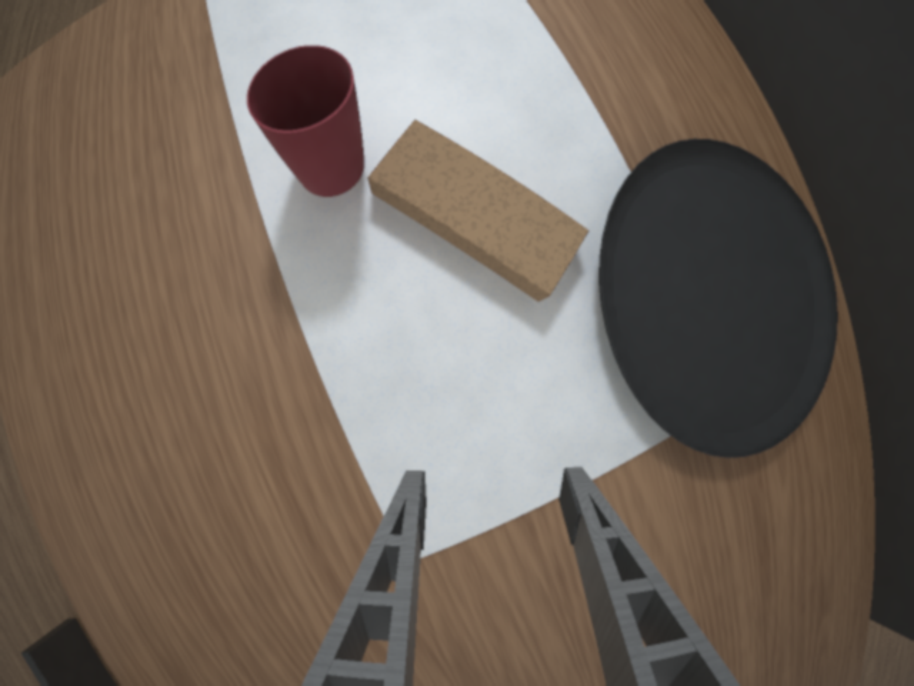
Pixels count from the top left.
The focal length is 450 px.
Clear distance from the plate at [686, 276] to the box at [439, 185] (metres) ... 0.014
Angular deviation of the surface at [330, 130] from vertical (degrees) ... 1
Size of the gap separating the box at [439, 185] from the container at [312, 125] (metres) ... 0.012
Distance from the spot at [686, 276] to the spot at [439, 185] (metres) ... 0.214
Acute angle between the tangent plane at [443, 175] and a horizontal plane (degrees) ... 0
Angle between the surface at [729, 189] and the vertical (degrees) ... 90
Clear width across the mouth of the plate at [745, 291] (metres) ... 0.278
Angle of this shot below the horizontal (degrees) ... 84
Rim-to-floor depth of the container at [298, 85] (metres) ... 0.104
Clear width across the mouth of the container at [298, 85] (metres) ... 0.060
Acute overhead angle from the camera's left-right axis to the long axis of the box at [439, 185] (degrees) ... 33
